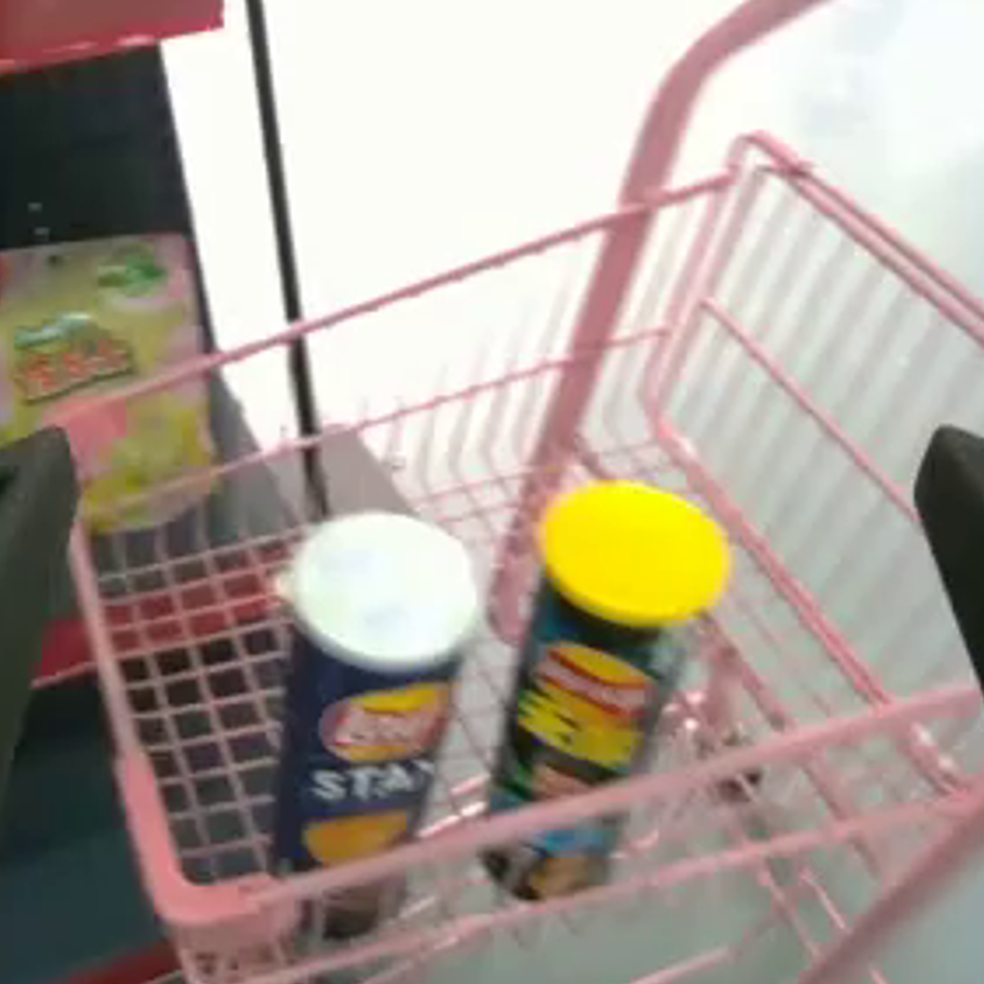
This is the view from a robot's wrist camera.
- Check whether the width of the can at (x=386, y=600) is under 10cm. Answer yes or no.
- Yes
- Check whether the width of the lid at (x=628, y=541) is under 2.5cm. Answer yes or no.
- No
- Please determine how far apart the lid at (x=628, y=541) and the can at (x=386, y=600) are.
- 8.7cm
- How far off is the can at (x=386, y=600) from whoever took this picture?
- 36.9cm
